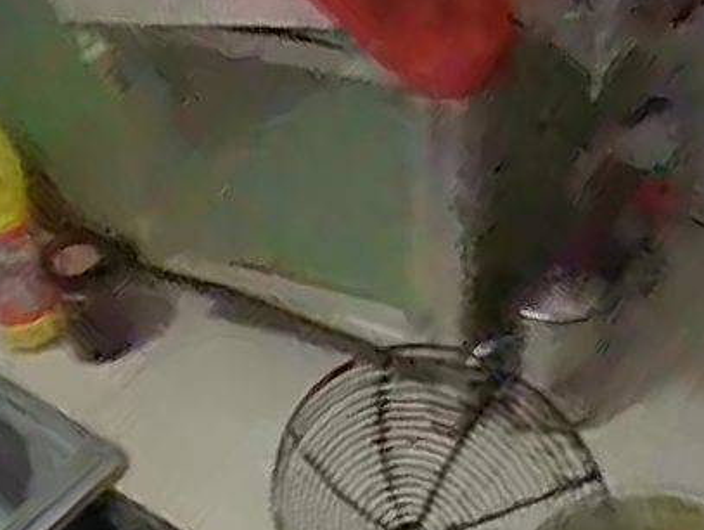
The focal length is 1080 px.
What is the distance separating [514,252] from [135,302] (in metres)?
0.407

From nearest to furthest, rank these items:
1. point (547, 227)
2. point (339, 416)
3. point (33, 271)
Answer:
point (339, 416)
point (547, 227)
point (33, 271)

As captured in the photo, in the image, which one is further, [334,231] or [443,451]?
[334,231]

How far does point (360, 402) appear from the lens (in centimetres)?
52.9

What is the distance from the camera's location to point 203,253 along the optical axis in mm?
947

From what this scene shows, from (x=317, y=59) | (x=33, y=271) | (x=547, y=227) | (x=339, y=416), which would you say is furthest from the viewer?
(x=33, y=271)

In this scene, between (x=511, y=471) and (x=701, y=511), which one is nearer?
(x=511, y=471)

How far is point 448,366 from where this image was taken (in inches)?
21.13

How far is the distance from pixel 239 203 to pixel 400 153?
15.6 cm

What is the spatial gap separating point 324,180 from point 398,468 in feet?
1.120

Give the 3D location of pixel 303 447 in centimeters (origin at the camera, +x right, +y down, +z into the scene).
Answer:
(-2.3, 8.6, 50.7)

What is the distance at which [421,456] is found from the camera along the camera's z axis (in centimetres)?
53.9

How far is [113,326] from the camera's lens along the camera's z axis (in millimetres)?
1048

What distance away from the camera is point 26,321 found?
3.327 feet

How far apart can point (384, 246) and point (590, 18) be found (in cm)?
35.8

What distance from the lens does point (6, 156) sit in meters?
0.964

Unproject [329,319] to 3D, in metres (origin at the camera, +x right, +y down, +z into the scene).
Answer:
(-0.019, 0.047, 0.925)

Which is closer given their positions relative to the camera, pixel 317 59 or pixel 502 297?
pixel 317 59

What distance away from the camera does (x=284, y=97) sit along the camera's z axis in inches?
31.60

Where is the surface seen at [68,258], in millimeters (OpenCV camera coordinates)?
(-264, -5, 1019)

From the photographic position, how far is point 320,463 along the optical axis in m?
0.508

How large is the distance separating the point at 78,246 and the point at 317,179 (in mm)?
299

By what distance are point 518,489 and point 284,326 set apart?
0.519 meters
